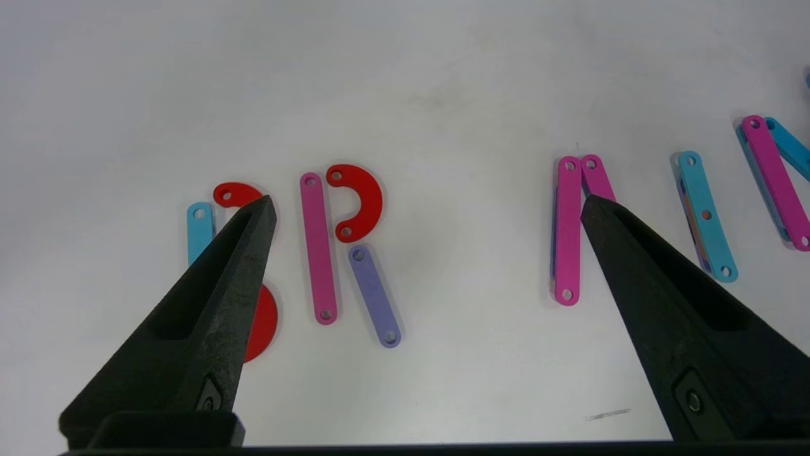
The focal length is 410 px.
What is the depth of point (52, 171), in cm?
35.4
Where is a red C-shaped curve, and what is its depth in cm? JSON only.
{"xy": [350, 176], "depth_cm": 35.8}
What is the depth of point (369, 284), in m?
0.34
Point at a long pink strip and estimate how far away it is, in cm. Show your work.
Location: (569, 178)
Opposite edges: (566, 305), (568, 156)
Span in pixels = √((568 − 566)² + (305 − 156)²) = 149 px
True span ≈ 13.0 cm
Depth = focal length × true span / span in pixels = 410 × 13.0 / 149 = 35.8 cm
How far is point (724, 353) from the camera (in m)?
0.07
